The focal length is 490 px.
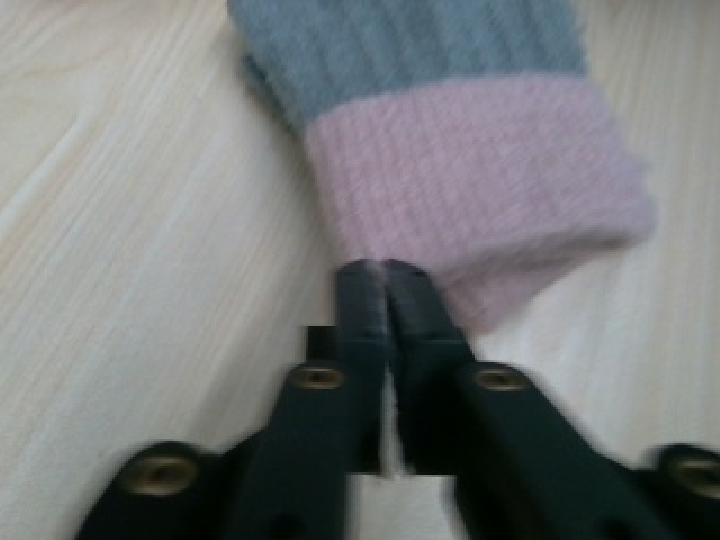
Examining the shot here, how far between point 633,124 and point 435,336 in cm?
15.5

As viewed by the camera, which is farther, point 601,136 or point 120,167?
point 120,167

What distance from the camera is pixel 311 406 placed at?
65mm

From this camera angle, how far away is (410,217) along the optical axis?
0.106 m

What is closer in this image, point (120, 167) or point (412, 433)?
point (412, 433)

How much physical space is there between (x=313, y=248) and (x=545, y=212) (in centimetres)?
6.7

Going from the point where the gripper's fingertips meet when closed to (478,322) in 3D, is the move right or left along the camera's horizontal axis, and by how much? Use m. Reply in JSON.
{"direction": "right", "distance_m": 0.026}

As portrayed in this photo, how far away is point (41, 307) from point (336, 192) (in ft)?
0.282

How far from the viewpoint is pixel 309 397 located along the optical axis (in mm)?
67

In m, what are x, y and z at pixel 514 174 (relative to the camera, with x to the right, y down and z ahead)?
(0.035, -0.022, 0.114)

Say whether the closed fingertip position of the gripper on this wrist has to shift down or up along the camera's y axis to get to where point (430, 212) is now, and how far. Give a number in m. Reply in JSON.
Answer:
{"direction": "up", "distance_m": 0.020}

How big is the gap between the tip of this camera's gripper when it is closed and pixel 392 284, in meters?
0.021

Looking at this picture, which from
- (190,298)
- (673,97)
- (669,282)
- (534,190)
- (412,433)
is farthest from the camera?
(673,97)

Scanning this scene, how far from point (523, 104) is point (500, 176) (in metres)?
0.025

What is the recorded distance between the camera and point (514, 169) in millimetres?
114

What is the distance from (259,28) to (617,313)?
141mm

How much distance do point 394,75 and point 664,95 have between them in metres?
0.125

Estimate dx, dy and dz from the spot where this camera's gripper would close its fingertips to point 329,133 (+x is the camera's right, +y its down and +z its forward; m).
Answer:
(-0.011, -0.040, 0.004)

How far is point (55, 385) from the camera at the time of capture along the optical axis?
0.392 feet

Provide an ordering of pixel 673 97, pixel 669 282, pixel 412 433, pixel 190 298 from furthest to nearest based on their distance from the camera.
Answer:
pixel 673 97
pixel 669 282
pixel 190 298
pixel 412 433

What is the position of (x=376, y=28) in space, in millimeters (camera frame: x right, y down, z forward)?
(5, -70, 142)

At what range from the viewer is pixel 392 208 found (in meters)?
0.107

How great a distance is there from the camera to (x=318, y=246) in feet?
0.483

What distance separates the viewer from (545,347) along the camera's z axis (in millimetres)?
147

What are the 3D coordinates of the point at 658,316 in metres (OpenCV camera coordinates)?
(0.094, 0.015, 0.158)

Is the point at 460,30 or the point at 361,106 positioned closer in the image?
the point at 361,106

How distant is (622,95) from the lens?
0.633 ft
